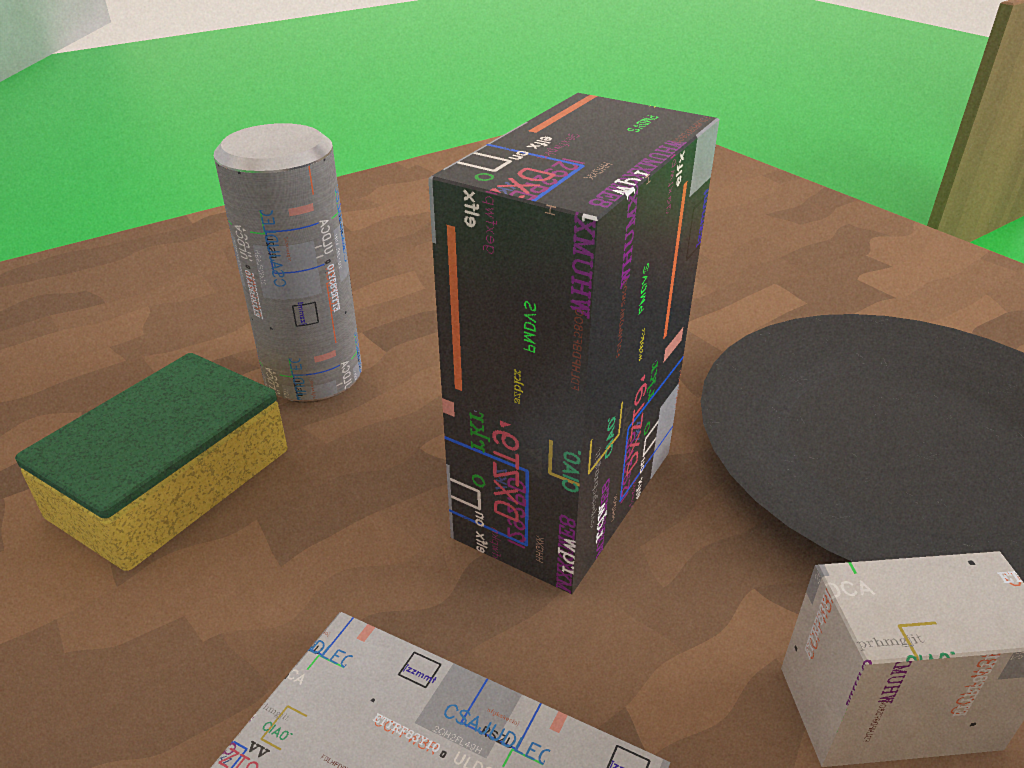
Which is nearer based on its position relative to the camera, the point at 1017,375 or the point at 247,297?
the point at 247,297

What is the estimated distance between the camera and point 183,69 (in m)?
3.674

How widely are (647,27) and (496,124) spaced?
1691 millimetres

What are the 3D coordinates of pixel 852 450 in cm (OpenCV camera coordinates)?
(16.6, 3.2, 39.8)

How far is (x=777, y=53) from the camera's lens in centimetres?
389.9

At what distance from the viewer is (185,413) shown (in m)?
0.367

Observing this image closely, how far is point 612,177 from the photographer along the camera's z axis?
258 mm

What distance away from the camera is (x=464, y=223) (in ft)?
0.855

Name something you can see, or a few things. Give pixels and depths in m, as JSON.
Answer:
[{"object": "sponge", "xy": [154, 457], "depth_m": 0.343}, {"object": "plate", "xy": [876, 434], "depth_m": 0.408}]

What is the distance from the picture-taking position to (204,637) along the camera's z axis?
12.44 inches

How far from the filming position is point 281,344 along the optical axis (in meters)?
0.408

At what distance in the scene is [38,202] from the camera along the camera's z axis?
252.1 centimetres

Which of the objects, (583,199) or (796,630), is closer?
(583,199)

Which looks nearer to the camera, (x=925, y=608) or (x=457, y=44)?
(x=925, y=608)

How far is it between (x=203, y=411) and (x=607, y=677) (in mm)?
209

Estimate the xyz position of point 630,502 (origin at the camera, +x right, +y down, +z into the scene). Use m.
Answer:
(0.053, 0.053, 0.367)

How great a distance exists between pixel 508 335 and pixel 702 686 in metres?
0.147

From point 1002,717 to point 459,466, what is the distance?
205 millimetres
